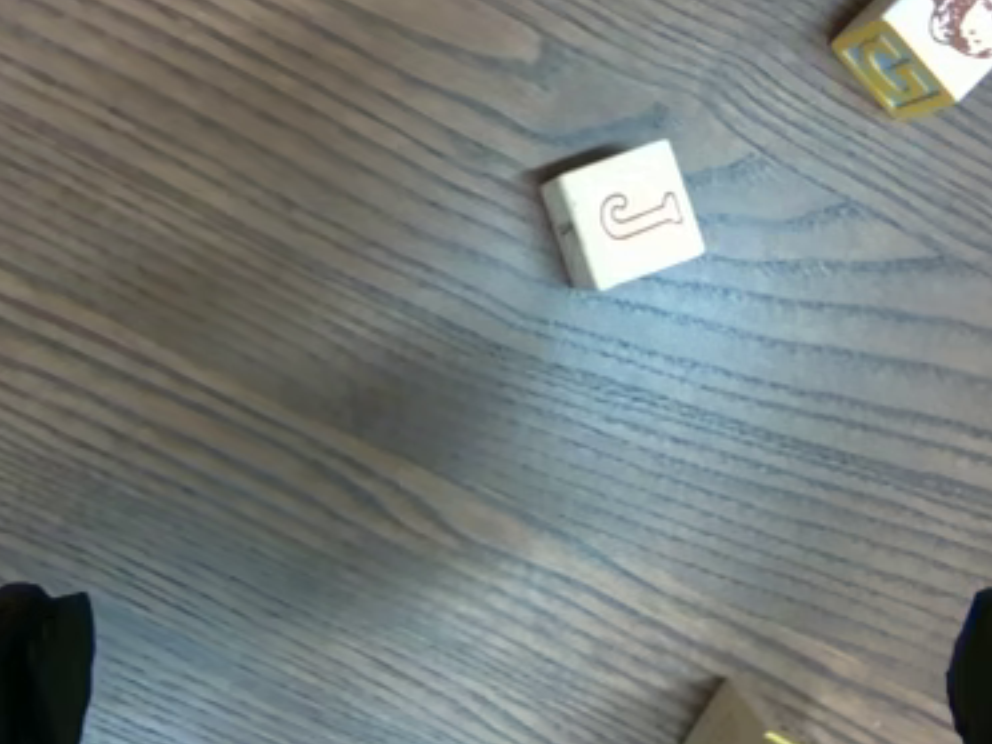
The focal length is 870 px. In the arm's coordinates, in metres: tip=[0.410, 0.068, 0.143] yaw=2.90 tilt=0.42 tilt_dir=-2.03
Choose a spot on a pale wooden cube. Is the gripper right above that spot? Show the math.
Pale wooden cube: at (620, 206)
Spot straight below the gripper: (432, 430)
Gap right in the picture ~ 0.045 m
Gap up in the picture ~ 0.060 m
Picture right, in the arm's axes = (cos(yaw), sin(yaw)) = (cos(2.90), sin(2.90)) = (-0.971, 0.239)
Picture up, in the arm's axes = (-sin(yaw), cos(yaw)) = (-0.239, -0.971)
Move = gap right * picture right + gap up * picture up = 0.045 * (-0.971, 0.239) + 0.060 * (-0.239, -0.971) = (-0.058, -0.048) m
New position = tip + move = (0.410, 0.068) + (-0.058, -0.048) = (0.352, 0.020) m
Distance to move = sqrt((-0.058)**2 + (-0.048)**2) = 0.075 m
Lined up (within 0.02 m)? 0.075 >= 0.02, so no
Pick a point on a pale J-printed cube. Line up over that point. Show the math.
Pale J-printed cube: at (932, 36)
Spot straight below the gripper: (432, 430)
Gap right in the picture ~ 0.124 m
Gap up in the picture ~ 0.105 m
Picture right, in the arm's axes = (cos(yaw), sin(yaw)) = (cos(2.90), sin(2.90)) = (-0.971, 0.239)
Picture up, in the arm's axes = (-sin(yaw), cos(yaw)) = (-0.239, -0.971)
Move = gap right * picture right + gap up * picture up = 0.124 * (-0.971, 0.239) + 0.105 * (-0.239, -0.971) = (-0.145, -0.072) m
New position = tip + move = (0.410, 0.068) + (-0.145, -0.072) = (0.265, -0.004) m
Distance to move = sqrt((-0.145)**2 + (-0.072)**2) = 0.162 m
Lined up to begin with (within 0.02 m)? 0.162 >= 0.02, so no
